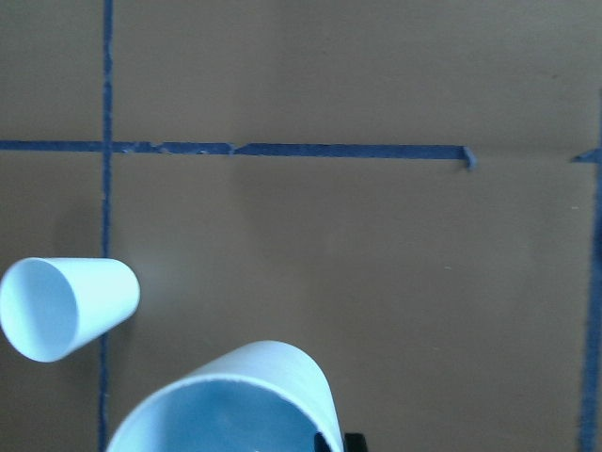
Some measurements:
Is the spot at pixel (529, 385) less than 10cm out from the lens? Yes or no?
No.
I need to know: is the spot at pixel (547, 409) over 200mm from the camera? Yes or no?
Yes.
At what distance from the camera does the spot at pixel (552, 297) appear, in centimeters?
29.6cm.
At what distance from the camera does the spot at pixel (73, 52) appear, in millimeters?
403mm.
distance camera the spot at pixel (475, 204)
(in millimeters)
308mm.
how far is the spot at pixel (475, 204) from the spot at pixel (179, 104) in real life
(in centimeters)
25.4cm.
